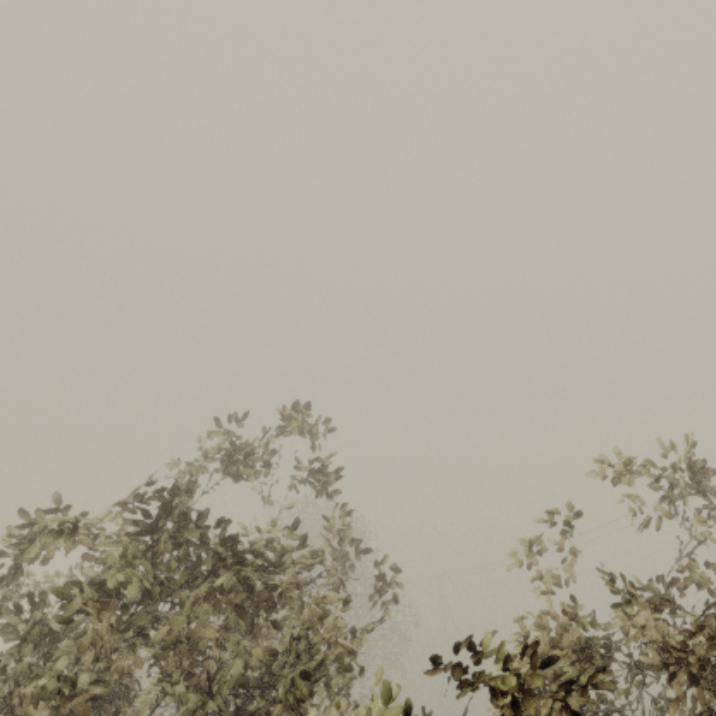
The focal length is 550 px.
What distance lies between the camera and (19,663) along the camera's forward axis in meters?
5.29

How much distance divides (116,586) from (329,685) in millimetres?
2190

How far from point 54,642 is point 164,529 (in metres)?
1.90

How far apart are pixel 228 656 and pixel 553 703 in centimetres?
577

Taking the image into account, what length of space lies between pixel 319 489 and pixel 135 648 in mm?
2293

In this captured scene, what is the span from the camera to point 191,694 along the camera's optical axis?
4.65 metres

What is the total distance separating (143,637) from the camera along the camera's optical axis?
15.5 feet

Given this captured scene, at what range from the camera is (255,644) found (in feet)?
16.5

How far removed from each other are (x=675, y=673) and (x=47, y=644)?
5.49 m

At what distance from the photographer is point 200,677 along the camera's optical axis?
4.83 metres

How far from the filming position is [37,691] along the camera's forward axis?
5042mm

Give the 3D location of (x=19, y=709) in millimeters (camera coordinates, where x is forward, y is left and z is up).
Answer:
(4875, 2900, -3087)

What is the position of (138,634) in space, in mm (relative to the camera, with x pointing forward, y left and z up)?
(4685, 1821, -2361)

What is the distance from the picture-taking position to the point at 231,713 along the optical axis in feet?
17.0

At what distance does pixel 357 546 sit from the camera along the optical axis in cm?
710

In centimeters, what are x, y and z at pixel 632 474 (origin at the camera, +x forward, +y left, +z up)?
(398, -205, -91)
